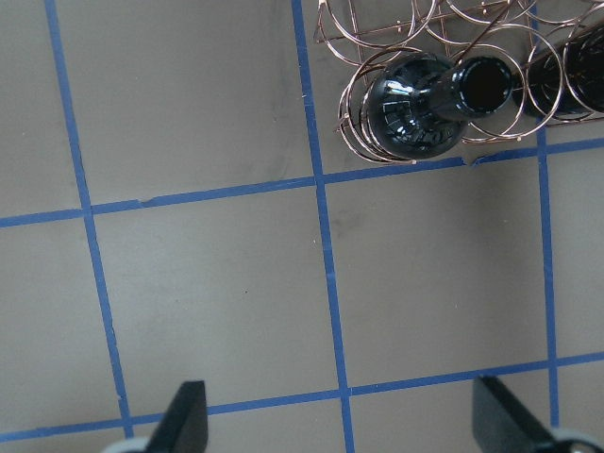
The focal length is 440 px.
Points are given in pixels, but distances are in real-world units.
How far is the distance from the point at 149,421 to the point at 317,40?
17.75 inches

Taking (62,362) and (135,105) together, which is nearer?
(135,105)

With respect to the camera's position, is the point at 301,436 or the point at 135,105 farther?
the point at 301,436

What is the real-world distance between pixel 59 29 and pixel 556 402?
66.8cm

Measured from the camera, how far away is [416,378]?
490 millimetres

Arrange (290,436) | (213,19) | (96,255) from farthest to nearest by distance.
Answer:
(290,436) > (96,255) > (213,19)

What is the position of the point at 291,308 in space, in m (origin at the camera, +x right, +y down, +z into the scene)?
(-0.018, 0.092, 0.475)

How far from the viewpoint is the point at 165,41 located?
434 mm

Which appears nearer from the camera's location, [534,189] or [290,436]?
[534,189]

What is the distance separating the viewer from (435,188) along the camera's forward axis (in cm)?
46.1

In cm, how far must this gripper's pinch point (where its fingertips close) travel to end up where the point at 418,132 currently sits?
18.3

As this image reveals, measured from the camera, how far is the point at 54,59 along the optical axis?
17.08 inches

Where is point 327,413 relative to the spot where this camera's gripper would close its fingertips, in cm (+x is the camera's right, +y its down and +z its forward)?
(1.1, 15.5, 33.4)

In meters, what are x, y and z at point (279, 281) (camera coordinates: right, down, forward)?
(-0.030, 0.063, 0.471)

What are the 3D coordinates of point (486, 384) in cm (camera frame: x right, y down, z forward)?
(5.6, 5.0, 13.6)

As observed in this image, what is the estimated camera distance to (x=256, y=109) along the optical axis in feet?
1.46

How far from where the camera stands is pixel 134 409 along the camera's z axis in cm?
48.6

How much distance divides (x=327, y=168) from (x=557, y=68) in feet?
0.73

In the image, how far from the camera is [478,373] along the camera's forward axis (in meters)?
0.49

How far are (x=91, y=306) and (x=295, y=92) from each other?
1.032 feet

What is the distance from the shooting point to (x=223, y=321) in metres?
0.47

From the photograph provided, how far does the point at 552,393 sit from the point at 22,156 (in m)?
0.63

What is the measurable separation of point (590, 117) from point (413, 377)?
1.099ft

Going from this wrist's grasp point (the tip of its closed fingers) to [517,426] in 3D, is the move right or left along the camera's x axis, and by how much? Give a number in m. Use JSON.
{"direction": "right", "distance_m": 0.044}

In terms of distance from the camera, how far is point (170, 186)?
454 millimetres

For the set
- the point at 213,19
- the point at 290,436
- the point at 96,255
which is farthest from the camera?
the point at 290,436

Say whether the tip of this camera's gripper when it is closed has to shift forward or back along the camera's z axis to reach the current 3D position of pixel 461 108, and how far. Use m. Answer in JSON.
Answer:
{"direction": "forward", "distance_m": 0.047}
